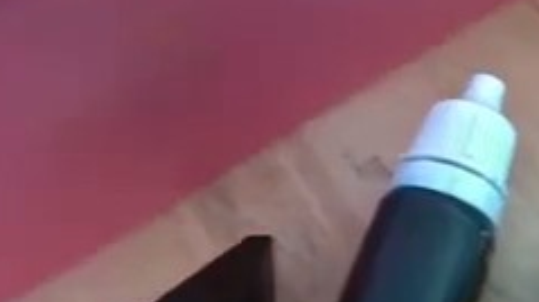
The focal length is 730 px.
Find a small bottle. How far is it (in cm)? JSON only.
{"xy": [422, 262], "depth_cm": 9.7}
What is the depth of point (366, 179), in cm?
11.9
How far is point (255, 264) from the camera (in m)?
0.094
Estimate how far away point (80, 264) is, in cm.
11.6
